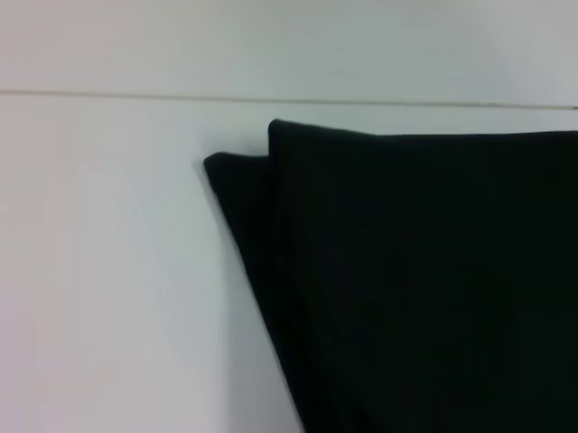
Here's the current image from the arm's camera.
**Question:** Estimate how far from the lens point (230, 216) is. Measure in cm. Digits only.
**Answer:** 28.4

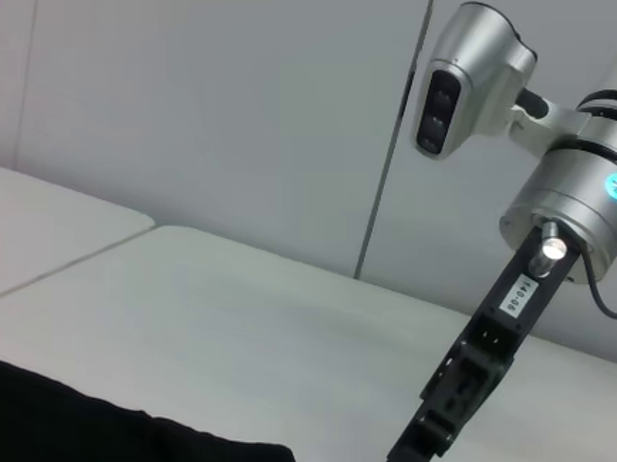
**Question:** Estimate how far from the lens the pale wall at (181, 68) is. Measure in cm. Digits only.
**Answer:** 85.4

